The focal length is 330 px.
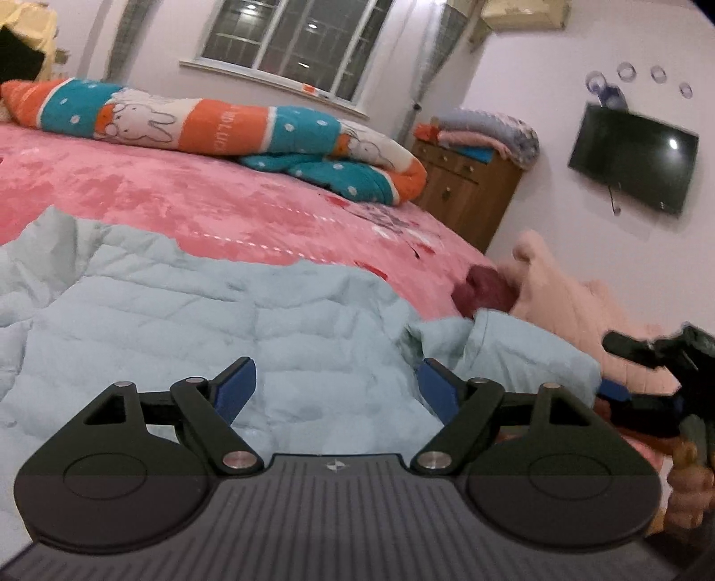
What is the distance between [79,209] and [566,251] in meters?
1.792

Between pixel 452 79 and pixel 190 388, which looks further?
pixel 452 79

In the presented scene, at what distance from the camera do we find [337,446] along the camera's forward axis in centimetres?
16.9

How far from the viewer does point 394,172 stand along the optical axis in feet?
3.294

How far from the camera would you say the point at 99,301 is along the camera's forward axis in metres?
0.203

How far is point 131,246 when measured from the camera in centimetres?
28.1

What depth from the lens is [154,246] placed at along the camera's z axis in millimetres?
299

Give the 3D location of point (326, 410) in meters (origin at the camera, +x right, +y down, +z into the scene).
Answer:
(-0.010, 0.078, 0.193)

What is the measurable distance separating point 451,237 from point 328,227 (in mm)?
480

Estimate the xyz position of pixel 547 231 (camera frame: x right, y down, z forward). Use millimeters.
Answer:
(1065, -270, 1490)

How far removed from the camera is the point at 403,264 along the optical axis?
23.52 inches

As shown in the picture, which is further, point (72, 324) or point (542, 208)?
point (542, 208)

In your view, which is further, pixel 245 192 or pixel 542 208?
pixel 542 208

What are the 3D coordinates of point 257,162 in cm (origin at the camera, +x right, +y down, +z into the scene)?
(-23.3, -32.9, 85.0)

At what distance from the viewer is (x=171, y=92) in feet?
5.790

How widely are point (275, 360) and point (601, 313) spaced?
424 mm

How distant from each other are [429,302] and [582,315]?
0.230 m

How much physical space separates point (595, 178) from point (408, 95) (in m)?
1.556

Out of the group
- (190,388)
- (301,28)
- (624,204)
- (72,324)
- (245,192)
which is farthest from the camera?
(301,28)

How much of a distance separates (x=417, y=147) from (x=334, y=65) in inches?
35.01

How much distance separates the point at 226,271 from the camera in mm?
319

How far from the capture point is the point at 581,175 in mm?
1300

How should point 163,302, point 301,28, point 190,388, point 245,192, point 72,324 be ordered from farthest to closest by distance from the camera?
1. point 301,28
2. point 245,192
3. point 163,302
4. point 72,324
5. point 190,388
